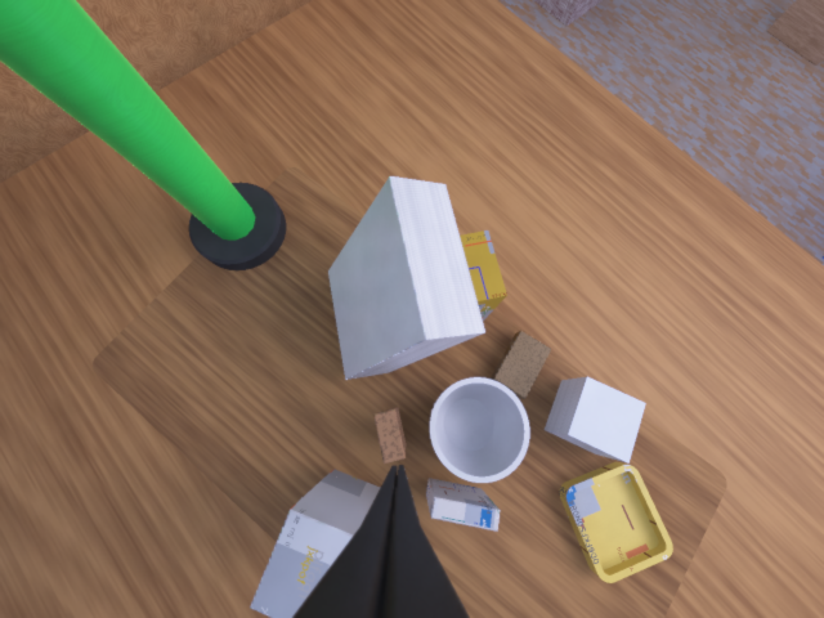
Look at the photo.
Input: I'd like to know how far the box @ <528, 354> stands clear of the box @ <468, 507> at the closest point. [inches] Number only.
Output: 3
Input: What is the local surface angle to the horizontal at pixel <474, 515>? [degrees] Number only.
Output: 0
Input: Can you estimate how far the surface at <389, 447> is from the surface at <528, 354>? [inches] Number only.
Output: 6
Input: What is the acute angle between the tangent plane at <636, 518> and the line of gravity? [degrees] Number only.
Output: 90
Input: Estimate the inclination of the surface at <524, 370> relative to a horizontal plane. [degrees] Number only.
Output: 0
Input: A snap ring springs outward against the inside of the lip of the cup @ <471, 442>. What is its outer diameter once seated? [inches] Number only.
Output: 3
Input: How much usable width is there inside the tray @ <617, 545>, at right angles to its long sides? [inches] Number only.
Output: 2
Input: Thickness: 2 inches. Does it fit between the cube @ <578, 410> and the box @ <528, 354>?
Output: no
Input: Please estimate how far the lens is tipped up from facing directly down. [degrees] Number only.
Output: 15
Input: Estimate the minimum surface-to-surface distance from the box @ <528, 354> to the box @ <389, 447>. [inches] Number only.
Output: 3
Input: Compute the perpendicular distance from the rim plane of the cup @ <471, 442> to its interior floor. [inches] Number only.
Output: 2
